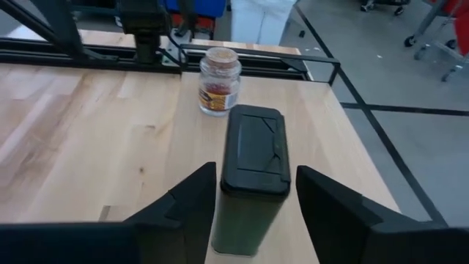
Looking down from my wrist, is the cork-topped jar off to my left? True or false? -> True.
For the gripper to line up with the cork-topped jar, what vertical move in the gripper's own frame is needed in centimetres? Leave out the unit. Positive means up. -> 3.7
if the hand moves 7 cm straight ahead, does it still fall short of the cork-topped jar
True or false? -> True.
